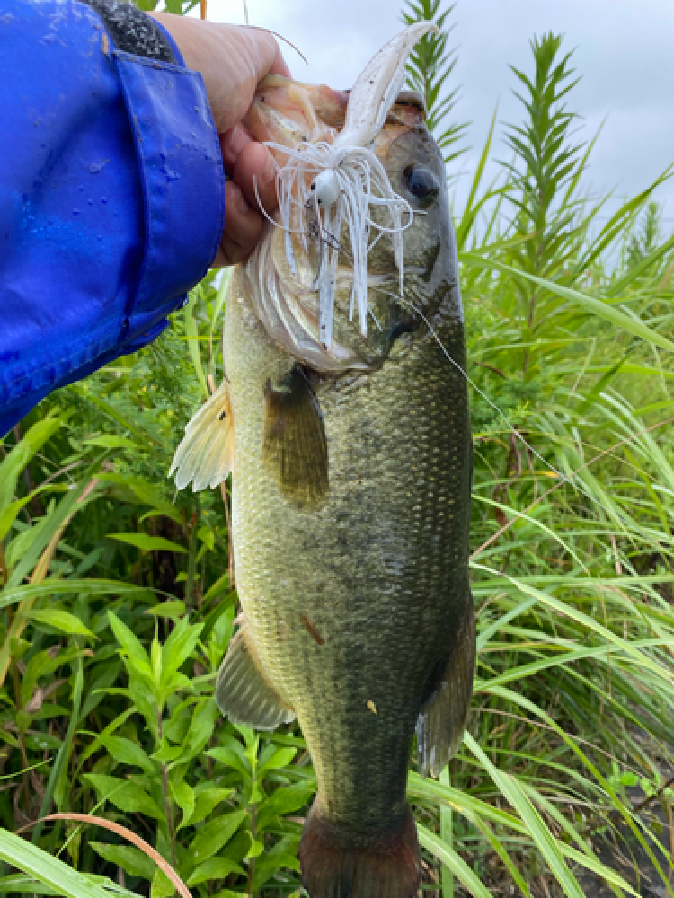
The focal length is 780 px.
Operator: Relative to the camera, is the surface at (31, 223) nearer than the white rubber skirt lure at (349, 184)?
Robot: yes
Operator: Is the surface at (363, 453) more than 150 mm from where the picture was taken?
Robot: yes
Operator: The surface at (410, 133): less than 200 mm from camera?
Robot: no
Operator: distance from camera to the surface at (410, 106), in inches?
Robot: 13.4 in
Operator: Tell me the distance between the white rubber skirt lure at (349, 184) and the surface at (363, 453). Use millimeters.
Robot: 109 mm
